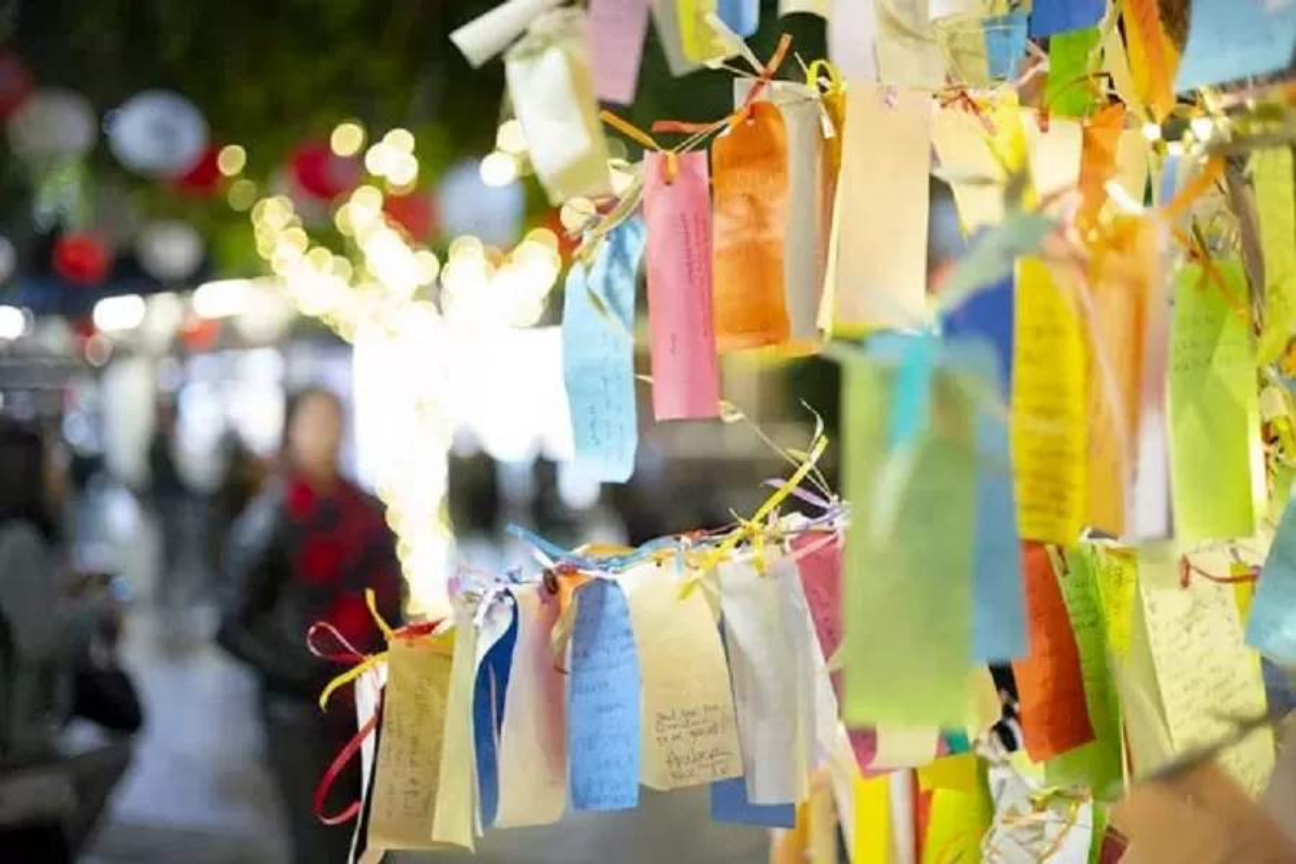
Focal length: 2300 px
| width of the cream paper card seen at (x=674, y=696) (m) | 0.05 |
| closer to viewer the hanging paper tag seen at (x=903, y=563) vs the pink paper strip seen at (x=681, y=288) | hanging paper tag |
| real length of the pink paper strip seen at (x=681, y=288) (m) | 0.14 |
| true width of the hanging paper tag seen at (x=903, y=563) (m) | 0.05 |
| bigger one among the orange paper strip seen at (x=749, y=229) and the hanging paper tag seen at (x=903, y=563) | hanging paper tag |
